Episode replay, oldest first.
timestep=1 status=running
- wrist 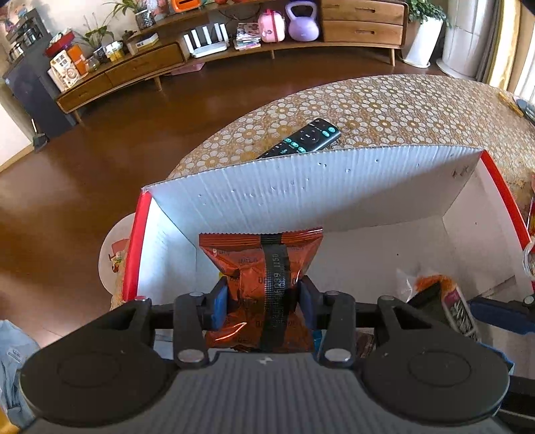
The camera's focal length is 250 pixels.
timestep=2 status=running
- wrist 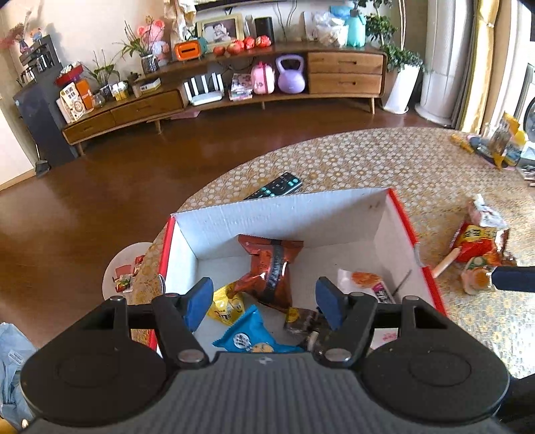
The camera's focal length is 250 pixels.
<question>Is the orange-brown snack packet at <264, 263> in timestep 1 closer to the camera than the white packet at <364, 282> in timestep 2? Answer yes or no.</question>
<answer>yes</answer>
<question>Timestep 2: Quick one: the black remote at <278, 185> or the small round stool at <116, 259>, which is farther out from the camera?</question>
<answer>the small round stool</answer>
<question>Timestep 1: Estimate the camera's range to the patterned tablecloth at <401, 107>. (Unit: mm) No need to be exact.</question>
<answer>~320 millimetres</answer>
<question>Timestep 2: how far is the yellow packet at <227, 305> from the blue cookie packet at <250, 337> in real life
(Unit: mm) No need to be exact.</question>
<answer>~50 millimetres</answer>
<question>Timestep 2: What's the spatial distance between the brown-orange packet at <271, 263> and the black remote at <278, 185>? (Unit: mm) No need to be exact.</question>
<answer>~177 millimetres</answer>
